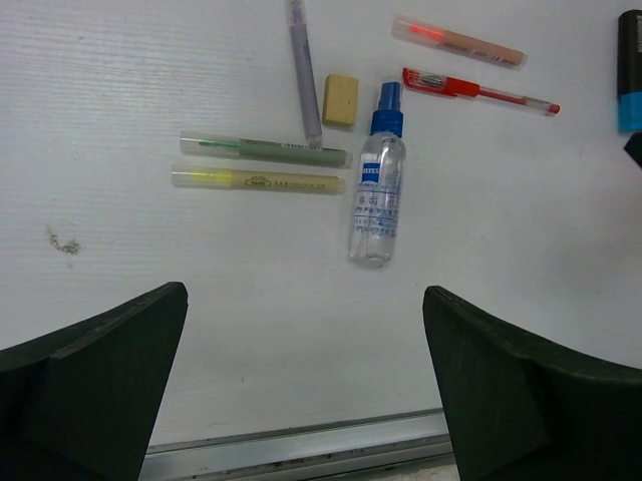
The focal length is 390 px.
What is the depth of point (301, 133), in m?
0.279
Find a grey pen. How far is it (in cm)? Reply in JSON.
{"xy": [305, 70], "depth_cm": 27.0}
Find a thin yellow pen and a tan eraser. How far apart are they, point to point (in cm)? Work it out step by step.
Thin yellow pen: pixel (257, 180), depth ≈ 26.5 cm
Tan eraser: pixel (340, 99), depth ≈ 27.4 cm
Gap in the image plane ≈ 8.2 cm
Depth gap = 27.4 − 26.5 = 0.9 cm
Straight-line distance = √(gap in the image plane² + depth gap²) = √(8.2² + 0.9²) = 8.2 cm
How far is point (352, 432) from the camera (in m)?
0.310
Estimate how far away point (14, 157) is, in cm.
23.4
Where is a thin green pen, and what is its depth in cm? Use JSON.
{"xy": [263, 150], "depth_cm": 26.6}
